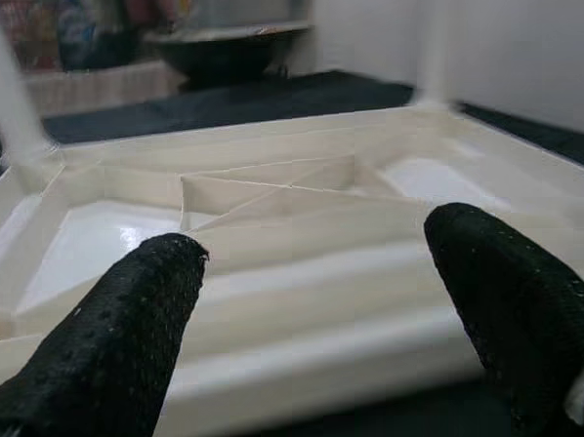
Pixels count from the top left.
Give me the depth of the surface at (463, 323).
Answer:
8.9 centimeters
Give me the depth of the surface at (480, 273).
Answer:
8.0 centimeters
depth from camera for the surface at (100, 80)
Answer:
103.0 centimeters
